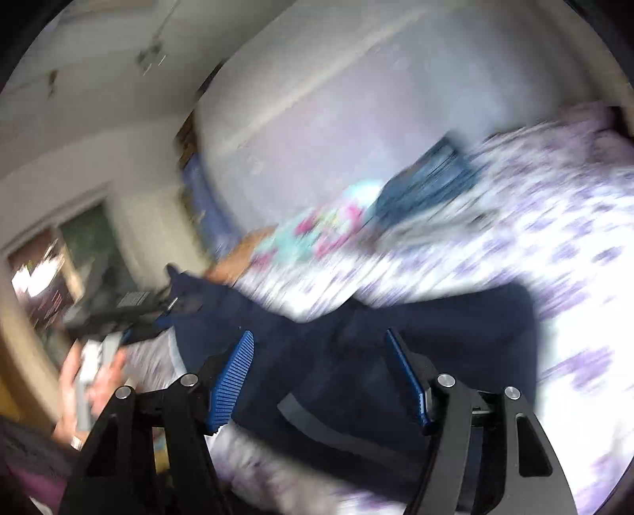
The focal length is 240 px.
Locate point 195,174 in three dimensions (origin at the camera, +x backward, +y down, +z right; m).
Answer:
(-1.704, -0.777, -1.007)

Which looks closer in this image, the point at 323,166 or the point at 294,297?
the point at 294,297

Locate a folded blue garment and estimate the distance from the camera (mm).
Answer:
(428, 182), 392 mm

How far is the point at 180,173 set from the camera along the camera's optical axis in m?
1.851

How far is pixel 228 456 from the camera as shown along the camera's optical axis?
0.638 feet

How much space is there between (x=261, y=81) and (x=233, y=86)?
19.8 centimetres

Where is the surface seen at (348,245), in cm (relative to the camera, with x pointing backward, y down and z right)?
(-67.9, -6.8, 8.4)

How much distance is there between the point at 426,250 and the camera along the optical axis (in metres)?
0.417

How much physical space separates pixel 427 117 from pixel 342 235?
55.1 cm

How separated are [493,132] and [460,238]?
0.559 m

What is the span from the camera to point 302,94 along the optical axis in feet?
2.856

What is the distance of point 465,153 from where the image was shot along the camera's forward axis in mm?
357

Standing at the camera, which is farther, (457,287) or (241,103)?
(241,103)

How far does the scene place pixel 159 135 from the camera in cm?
168.1

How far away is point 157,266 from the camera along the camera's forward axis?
171.1 centimetres

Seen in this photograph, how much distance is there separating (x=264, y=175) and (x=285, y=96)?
16.62 inches

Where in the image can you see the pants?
[436,329]

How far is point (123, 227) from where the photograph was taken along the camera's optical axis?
1.500 m

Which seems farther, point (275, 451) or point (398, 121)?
point (398, 121)
